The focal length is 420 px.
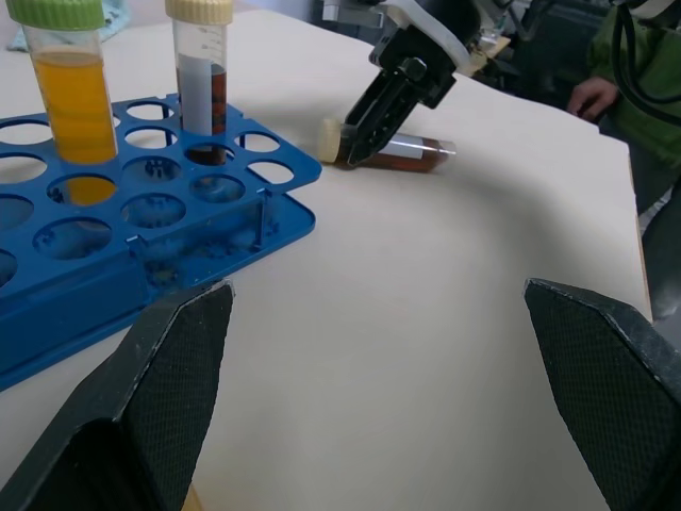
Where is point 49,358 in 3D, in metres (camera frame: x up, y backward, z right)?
(-0.042, -0.172, -0.122)

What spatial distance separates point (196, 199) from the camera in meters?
0.20

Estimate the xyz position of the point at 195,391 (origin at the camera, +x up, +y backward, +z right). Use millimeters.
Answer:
(-25, -77, -27)

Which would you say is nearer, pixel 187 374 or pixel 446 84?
pixel 187 374

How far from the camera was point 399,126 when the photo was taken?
1.045ft

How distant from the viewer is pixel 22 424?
153 mm

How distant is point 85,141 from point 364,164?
0.20 m

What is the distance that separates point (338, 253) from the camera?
257 millimetres

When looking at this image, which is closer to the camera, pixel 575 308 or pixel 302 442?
pixel 575 308

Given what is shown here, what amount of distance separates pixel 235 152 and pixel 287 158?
30 millimetres

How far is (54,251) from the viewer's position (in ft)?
0.56

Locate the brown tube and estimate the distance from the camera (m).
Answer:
[410, 155], 0.354 m

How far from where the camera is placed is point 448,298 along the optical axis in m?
0.24

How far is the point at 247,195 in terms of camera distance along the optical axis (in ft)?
0.71

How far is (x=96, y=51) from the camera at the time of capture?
185mm

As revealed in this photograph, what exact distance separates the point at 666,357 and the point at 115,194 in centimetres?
20.9

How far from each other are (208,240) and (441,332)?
13.8 centimetres

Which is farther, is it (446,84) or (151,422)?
(446,84)
